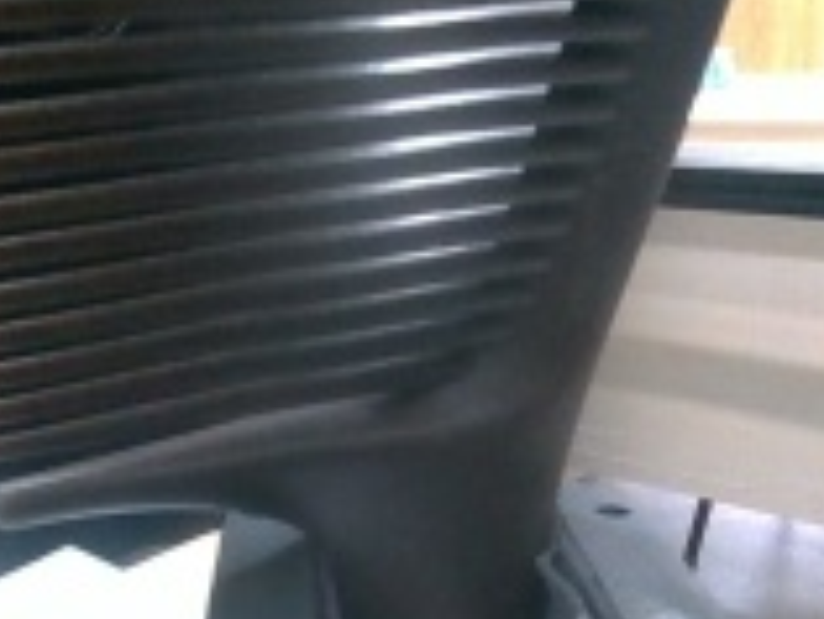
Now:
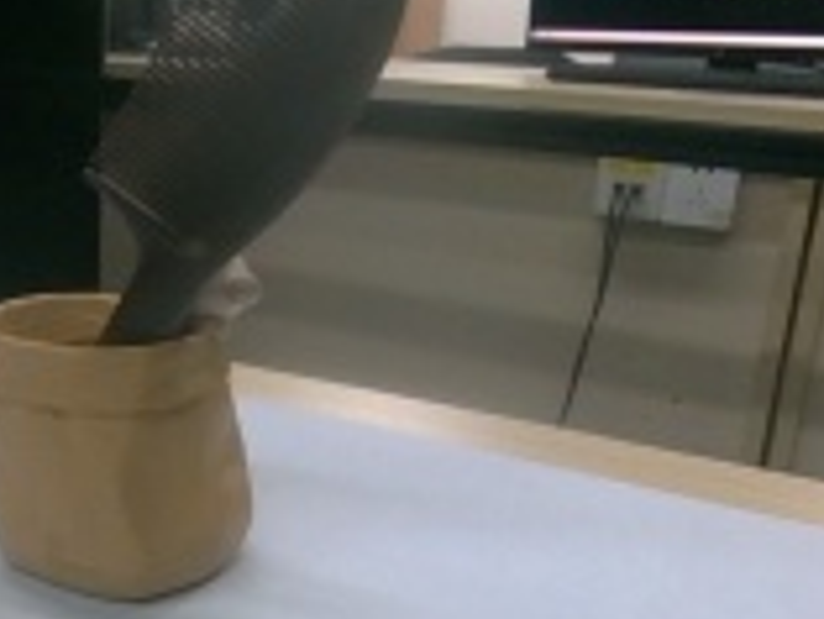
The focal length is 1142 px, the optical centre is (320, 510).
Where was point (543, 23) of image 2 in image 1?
out of view
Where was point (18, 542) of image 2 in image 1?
out of view
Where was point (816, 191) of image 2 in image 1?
out of view
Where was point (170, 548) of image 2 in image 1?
out of view
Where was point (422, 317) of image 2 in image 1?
out of view
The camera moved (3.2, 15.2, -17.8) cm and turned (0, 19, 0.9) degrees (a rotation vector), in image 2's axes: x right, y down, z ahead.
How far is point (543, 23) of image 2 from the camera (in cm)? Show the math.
Same point in image 1: out of view, so can't triangulate
Depth ≈ 180.1 cm
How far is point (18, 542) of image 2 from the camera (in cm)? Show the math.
Same point in image 1: out of view, so can't triangulate
Depth ≈ 34.8 cm
